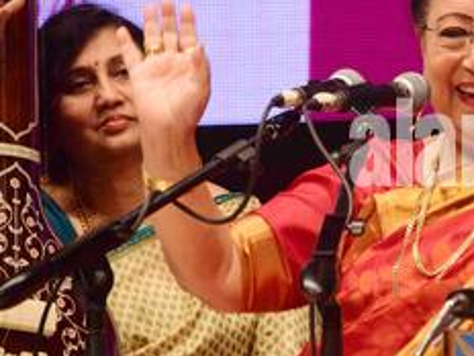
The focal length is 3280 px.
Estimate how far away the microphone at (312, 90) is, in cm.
570.4
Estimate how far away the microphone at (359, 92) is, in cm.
577.8
